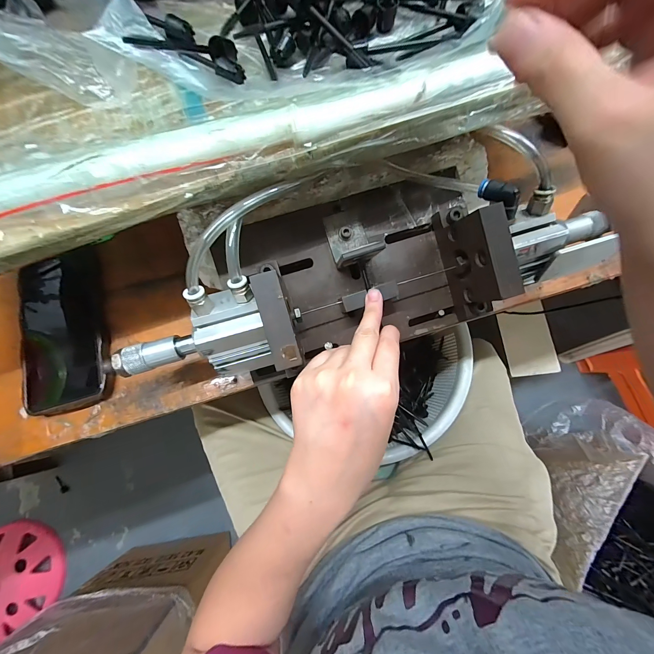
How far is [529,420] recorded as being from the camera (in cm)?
65.4

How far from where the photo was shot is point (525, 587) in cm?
20.9

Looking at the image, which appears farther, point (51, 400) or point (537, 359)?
point (537, 359)

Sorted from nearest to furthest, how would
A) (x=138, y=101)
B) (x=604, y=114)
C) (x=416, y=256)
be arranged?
(x=604, y=114) < (x=138, y=101) < (x=416, y=256)

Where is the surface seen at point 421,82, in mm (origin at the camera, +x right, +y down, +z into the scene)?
(62, -161, 188)

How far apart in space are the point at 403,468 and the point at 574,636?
27.8 cm

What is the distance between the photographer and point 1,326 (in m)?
0.305

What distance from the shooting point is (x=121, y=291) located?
0.318 metres

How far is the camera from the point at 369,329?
0.694 ft

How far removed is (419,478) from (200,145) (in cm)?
44.8

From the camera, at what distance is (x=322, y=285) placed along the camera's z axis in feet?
0.898

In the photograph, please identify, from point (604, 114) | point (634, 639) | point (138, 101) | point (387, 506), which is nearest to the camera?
point (604, 114)

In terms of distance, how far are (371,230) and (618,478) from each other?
64.3cm

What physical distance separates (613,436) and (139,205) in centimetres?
81.3

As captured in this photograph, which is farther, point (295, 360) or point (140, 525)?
point (140, 525)

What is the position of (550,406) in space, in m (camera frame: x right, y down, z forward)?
(0.505, 0.180, 0.646)

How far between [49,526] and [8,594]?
0.580ft

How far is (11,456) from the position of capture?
27.4 centimetres

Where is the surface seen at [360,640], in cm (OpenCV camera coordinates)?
(2.4, 22.2, 20.2)

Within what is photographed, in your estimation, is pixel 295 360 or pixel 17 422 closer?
pixel 295 360

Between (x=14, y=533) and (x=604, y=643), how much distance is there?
1.411 m

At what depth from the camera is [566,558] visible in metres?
0.491

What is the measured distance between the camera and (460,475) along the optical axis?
0.387 m
